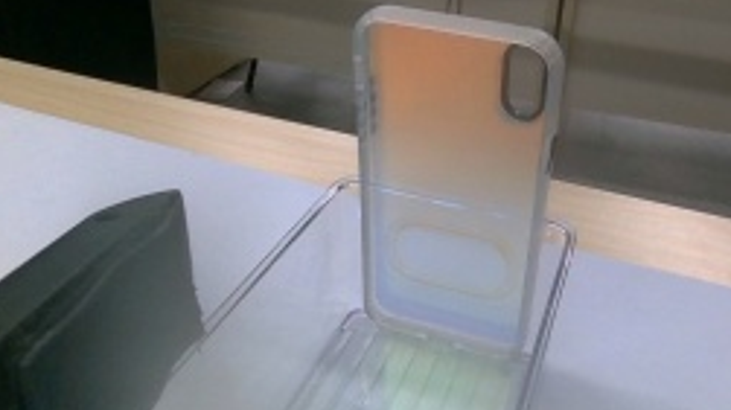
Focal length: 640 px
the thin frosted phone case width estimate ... 2.8 in
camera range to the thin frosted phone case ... 8.5 in
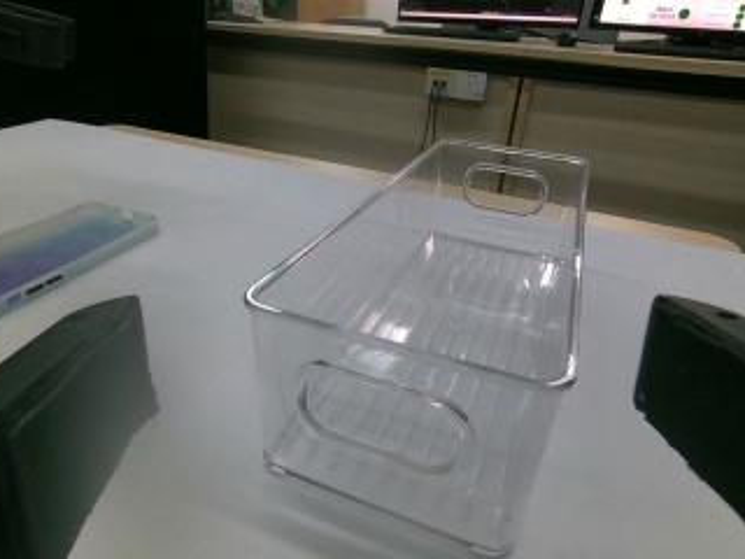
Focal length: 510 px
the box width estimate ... 3.9 in
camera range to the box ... 11.4 in
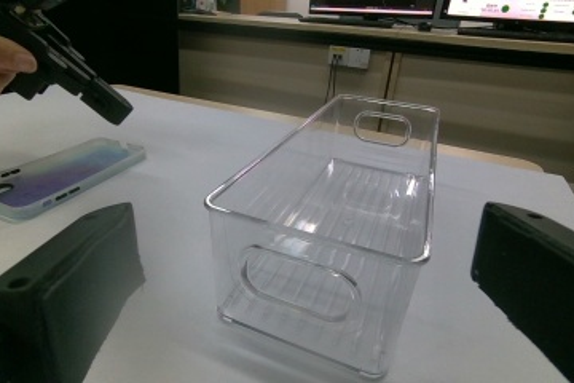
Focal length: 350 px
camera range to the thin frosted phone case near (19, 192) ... 11.7 in
